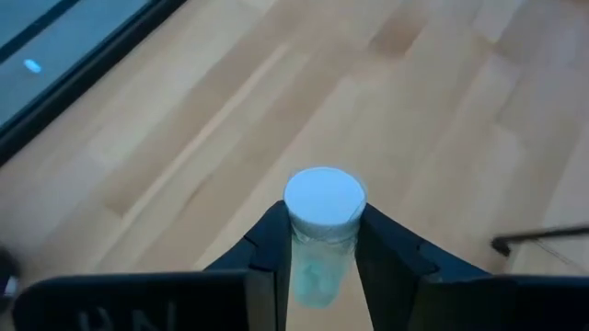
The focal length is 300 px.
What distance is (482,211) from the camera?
0.34 metres

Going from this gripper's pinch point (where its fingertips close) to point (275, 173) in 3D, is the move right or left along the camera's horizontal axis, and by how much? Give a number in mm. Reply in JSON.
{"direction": "left", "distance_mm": 34}

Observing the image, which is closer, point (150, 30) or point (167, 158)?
point (167, 158)

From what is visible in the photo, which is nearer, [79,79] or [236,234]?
[236,234]

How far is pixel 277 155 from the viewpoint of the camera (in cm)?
34.5

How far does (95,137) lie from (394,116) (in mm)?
355

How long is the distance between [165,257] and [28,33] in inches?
13.45

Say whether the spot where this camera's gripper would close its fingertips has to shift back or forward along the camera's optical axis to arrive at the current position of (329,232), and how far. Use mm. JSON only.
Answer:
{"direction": "back", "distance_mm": 20}

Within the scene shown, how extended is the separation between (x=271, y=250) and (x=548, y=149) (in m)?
0.43

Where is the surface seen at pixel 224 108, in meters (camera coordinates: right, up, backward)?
(-0.088, 0.072, -0.361)

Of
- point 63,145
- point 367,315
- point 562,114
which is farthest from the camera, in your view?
point 562,114

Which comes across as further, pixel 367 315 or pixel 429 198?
pixel 429 198

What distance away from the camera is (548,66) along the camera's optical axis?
0.40 m

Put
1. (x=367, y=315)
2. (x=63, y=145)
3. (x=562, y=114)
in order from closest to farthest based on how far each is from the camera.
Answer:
(x=367, y=315), (x=63, y=145), (x=562, y=114)

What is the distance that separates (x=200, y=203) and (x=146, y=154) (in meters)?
0.09

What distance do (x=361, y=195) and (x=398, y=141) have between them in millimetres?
284

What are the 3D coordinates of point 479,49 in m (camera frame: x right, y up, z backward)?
(0.252, 0.165, -0.408)

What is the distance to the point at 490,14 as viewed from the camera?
0.43 m

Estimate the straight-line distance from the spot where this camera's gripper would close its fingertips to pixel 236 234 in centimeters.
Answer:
22.4

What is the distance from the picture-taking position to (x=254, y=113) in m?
0.36

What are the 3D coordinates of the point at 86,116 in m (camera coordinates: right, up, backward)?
(-0.249, 0.061, -0.349)

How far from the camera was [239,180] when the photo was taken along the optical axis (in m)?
0.33

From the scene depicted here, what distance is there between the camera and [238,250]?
70mm

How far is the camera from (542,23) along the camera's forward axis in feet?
1.40

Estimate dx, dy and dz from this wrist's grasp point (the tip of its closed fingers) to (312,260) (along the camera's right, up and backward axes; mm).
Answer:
(-5, -13, 7)

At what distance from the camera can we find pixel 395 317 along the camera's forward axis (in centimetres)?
6.8

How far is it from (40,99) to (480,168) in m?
0.52
